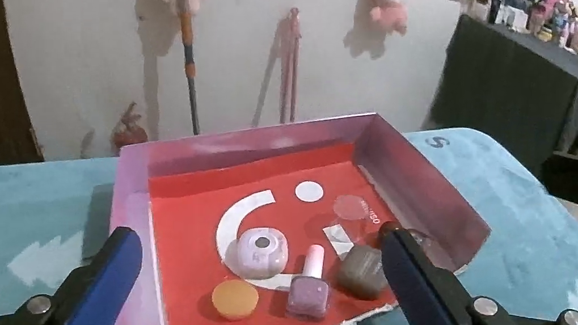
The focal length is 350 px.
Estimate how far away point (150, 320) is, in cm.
25.2
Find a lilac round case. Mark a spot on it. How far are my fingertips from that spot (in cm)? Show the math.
Where the fingertips would meet: at (259, 229), depth ≈ 13.1 cm
Lilac round case: at (261, 254), depth ≈ 29.5 cm
Forward = object depth - fingertip depth = 29.5 - 13.1 = 16.4 cm
Right of the fingertips ≈ 0.2 cm
Down from the fingertips ≈ 6.7 cm
Distance = √(forward² + right² + down²) = √(16.4² + 0.2² + 6.7²) = 17.7 cm
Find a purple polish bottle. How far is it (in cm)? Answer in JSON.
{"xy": [309, 290], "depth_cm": 26.6}
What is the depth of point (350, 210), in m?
0.38
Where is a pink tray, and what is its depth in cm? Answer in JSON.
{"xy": [133, 208], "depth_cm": 33.2}
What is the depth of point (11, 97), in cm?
105.5
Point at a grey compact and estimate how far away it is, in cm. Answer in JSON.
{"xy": [362, 270], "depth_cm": 28.6}
